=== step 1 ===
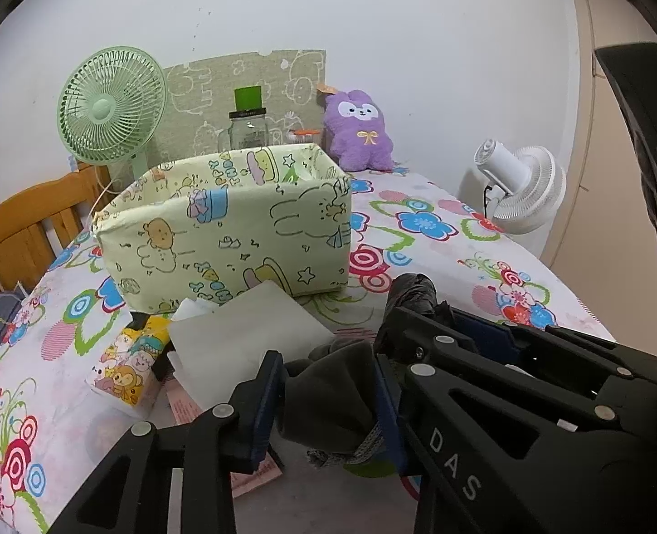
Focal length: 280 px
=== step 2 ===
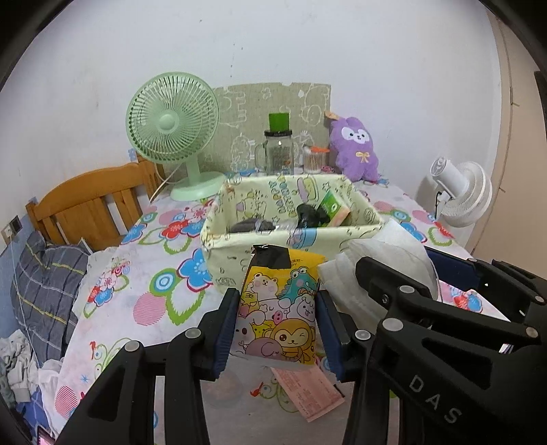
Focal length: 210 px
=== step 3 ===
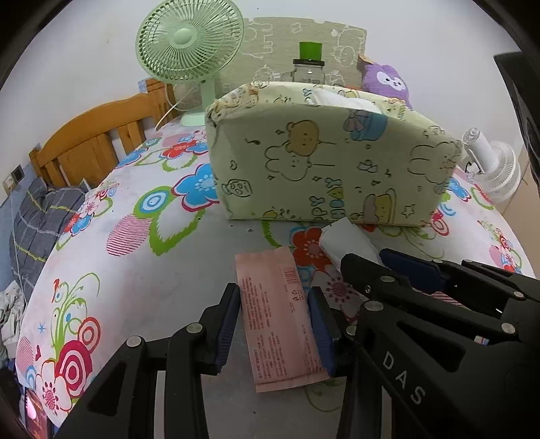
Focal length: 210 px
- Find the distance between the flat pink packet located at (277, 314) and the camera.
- 10.9 cm
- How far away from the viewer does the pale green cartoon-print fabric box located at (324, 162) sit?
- 12.6 cm
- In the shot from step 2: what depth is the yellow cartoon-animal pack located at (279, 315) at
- 10.7 cm
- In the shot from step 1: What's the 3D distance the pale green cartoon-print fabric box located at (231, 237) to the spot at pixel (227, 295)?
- 5.1 cm
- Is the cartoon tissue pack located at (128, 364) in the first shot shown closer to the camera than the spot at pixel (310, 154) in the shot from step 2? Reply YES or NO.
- YES
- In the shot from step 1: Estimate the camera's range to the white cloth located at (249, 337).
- 14.8 cm
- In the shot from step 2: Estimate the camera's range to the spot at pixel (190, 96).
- 32.4 cm
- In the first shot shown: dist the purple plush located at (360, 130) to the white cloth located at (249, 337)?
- 50.4 cm
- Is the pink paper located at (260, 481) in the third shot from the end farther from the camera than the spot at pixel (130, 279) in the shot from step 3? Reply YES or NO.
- NO
